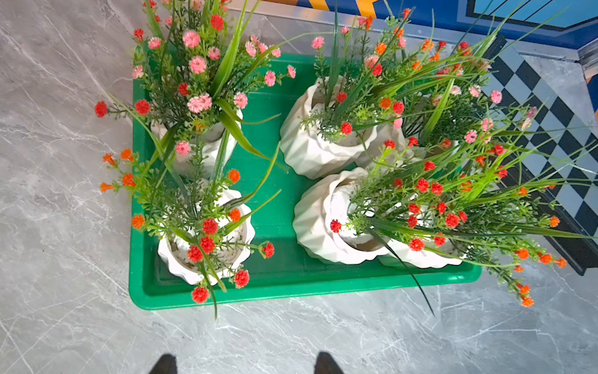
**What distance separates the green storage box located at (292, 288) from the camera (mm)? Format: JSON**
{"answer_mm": 285}

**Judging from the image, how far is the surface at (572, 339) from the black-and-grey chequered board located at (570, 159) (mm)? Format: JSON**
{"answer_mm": 236}

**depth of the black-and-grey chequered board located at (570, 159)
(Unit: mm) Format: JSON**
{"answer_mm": 507}

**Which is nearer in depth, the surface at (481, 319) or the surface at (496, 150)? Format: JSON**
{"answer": "surface at (496, 150)"}

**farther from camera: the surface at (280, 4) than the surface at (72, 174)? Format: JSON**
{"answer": true}

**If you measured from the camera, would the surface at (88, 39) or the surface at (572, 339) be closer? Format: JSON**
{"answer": "surface at (88, 39)"}

